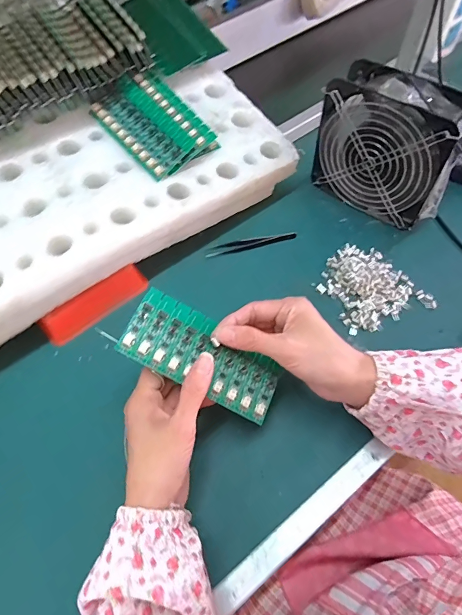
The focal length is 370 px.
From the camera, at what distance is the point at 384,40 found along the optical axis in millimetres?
631

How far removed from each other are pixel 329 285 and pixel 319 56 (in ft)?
1.787

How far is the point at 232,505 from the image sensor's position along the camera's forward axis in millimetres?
333

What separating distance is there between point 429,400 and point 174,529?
212 millimetres

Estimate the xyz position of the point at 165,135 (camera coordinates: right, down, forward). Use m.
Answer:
(-0.073, -0.193, 0.413)

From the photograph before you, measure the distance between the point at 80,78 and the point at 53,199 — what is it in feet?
0.498

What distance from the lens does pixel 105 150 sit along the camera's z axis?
1.404 feet

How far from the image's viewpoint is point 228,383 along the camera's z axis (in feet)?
1.067

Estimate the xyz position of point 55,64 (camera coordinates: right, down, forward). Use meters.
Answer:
(-0.192, -0.266, 0.399)

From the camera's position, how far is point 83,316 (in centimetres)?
42.3

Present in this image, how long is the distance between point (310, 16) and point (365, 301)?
23.07 inches

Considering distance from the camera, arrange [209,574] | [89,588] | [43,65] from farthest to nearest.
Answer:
[43,65] → [209,574] → [89,588]

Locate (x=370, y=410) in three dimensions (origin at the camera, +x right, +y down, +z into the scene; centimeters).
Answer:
(11.5, 8.5, 31.5)

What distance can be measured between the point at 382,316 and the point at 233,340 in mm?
197

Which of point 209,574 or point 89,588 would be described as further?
point 209,574

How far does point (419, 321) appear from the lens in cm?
42.1

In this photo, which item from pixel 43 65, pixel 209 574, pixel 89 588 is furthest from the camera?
pixel 43 65

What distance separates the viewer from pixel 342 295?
43.8 centimetres

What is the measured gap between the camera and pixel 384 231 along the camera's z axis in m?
0.482

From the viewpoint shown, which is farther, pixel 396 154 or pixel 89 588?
pixel 396 154

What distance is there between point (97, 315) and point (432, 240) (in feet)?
1.359

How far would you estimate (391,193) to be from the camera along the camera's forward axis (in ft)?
1.477

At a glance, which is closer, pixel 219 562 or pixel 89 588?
pixel 89 588
